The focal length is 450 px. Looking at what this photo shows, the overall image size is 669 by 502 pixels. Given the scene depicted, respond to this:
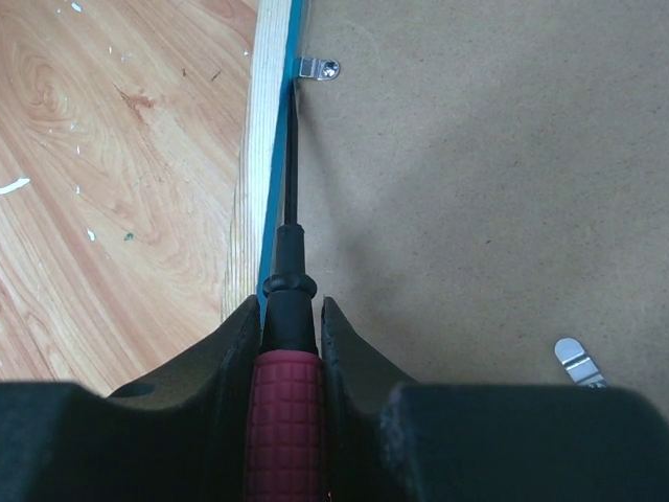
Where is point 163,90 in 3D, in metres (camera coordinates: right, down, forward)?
(-0.083, -0.078, 0.212)

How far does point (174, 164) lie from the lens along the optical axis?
208 mm

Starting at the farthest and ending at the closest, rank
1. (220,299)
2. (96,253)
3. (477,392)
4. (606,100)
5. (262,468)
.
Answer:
(96,253) → (220,299) → (606,100) → (262,468) → (477,392)

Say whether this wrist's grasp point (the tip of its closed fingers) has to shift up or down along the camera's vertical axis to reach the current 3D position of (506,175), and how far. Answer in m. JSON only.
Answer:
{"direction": "up", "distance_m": 0.045}

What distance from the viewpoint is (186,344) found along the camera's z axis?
0.663 ft

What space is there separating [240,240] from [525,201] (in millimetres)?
108

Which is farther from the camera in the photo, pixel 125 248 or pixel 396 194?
pixel 125 248

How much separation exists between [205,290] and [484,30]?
15.2cm

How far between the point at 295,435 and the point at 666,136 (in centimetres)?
14.1

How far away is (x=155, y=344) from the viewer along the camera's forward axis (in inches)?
8.18

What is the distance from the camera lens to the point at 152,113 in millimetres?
214

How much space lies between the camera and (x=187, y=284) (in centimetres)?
20.3

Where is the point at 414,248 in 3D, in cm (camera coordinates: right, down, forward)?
(2.9, -0.1, 16.7)

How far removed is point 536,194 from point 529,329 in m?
0.045

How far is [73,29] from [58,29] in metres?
0.013

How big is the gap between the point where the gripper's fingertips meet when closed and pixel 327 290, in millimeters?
31

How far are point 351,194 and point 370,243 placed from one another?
2.1 centimetres

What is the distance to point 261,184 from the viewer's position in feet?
0.579

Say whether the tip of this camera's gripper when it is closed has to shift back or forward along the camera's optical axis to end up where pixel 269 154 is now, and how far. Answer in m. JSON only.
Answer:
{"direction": "forward", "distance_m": 0.027}

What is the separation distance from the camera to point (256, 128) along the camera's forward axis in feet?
0.584

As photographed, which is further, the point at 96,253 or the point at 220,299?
the point at 96,253

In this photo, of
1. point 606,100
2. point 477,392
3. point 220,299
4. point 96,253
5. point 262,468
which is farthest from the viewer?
point 96,253

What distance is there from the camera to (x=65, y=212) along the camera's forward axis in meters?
0.230

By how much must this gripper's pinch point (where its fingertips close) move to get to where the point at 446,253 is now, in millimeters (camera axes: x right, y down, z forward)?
(54, -18, 14)

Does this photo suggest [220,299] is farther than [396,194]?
Yes

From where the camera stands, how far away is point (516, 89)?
15.7 centimetres

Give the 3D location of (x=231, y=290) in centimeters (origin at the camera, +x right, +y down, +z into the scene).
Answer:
(-4.4, 1.7, 19.0)
